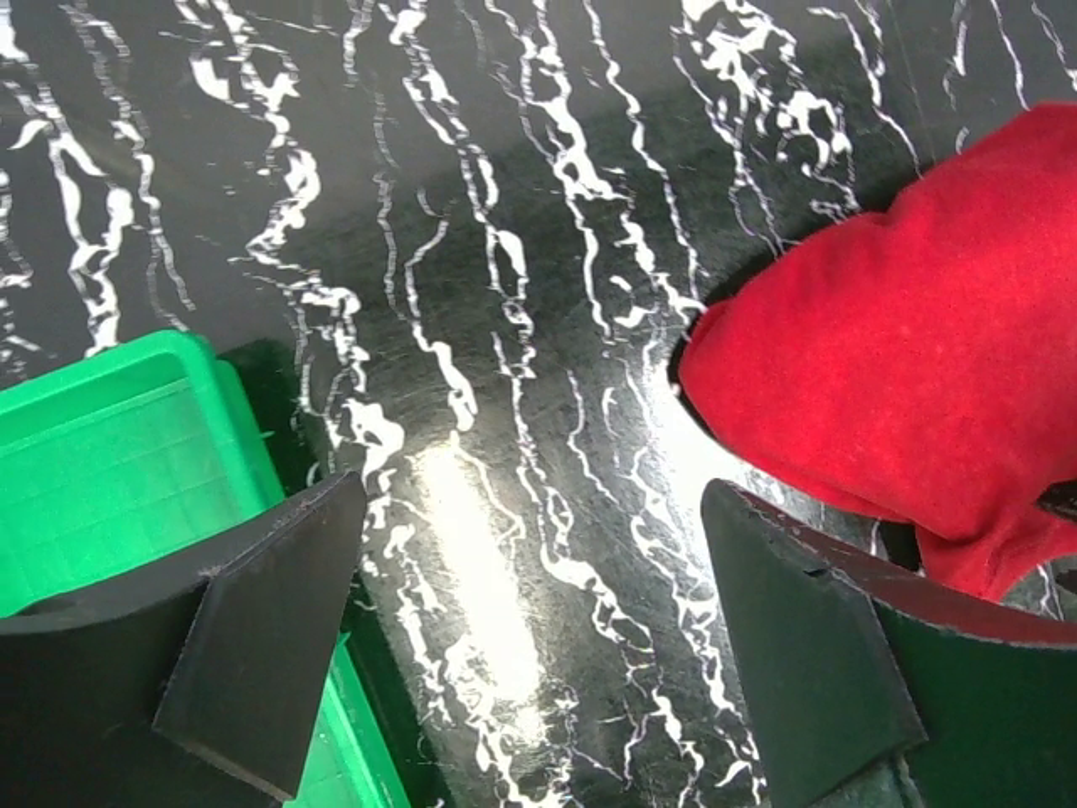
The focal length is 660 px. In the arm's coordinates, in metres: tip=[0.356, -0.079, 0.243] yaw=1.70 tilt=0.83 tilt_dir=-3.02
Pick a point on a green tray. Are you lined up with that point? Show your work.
Green tray: at (132, 450)
Where the gripper would land, going straight down: (533, 430)
Gap right in the image ≈ -0.235 m
Gap up in the image ≈ -0.015 m
Image right, in the arm's axes = (cos(yaw), sin(yaw)) = (cos(1.70), sin(1.70)) = (-0.129, 0.992)
Image up, in the arm's axes = (-sin(yaw), cos(yaw)) = (-0.992, -0.129)
Move = gap right · image right + gap up · image up = -0.235 · (-0.129, 0.992) + (-0.015) · (-0.992, -0.129) = (0.045, -0.231) m
New position = tip + move = (0.356, -0.079) + (0.045, -0.231) = (0.401, -0.310) m
Distance to move = √(0.045² + (-0.231)²) = 0.235 m
Lined up (within 0.02 m)? 0.235 ≥ 0.02, so no
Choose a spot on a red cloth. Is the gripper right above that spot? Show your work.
Red cloth: at (892, 371)
Where the gripper would land, going straight down: (533, 430)
Gap right in the image ≈ 0.170 m
Gap up in the image ≈ 0.035 m
Image right, in the arm's axes = (cos(yaw), sin(yaw)) = (cos(1.70), sin(1.70)) = (-0.129, 0.992)
Image up, in the arm's axes = (-sin(yaw), cos(yaw)) = (-0.992, -0.129)
Move = gap right · image right + gap up · image up = 0.170 · (-0.129, 0.992) + 0.035 · (-0.992, -0.129) = (-0.057, 0.164) m
New position = tip + move = (0.356, -0.079) + (-0.057, 0.164) = (0.299, 0.085) m
Distance to move = √((-0.057)² + 0.164²) = 0.174 m
Lined up (within 0.02 m)? 0.174 ≥ 0.02, so no
